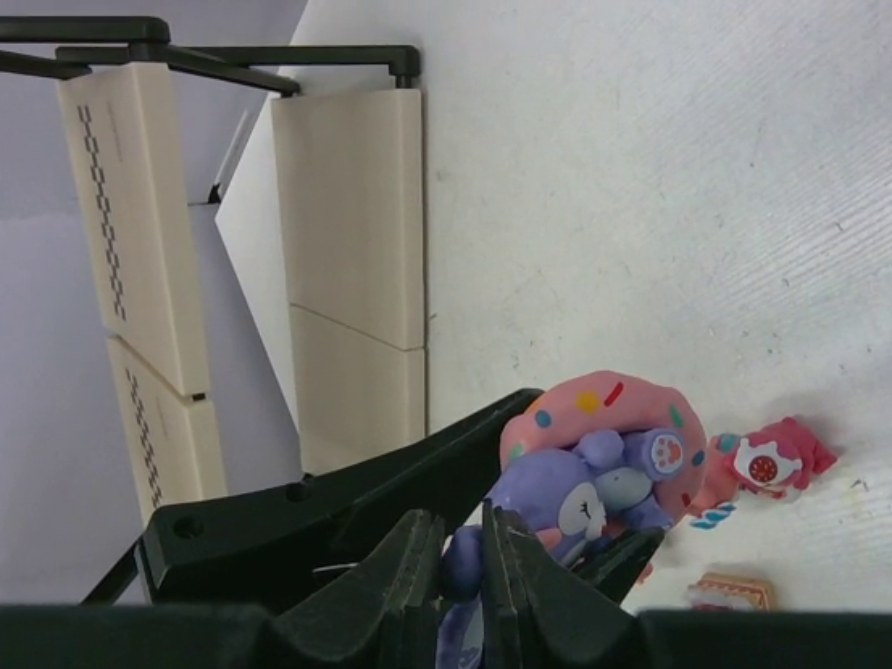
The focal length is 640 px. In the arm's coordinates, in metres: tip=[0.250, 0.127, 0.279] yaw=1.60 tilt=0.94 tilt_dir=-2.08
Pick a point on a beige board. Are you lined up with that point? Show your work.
Beige board: at (120, 108)
Spot straight below the gripper: (600, 397)
Gap right in the picture ≈ -0.419 m
Gap up in the picture ≈ 0.066 m
Picture right, in the arm's axes = (cos(yaw), sin(yaw)) = (cos(1.60), sin(1.60)) = (-0.029, 1.000)
Picture up, in the arm's axes = (-sin(yaw), cos(yaw)) = (-1.000, -0.029)
Move = gap right × picture right + gap up × picture up = -0.419 × (-0.029, 1.000) + 0.066 × (-1.000, -0.029) = (-0.054, -0.421) m
Target = tip + move = (0.250, 0.127) + (-0.054, -0.421) = (0.196, -0.294) m
Distance to move = √((-0.054)² + (-0.421)²) = 0.424 m
Lined up (within 0.02 m)? 0.424 ≥ 0.02, so no
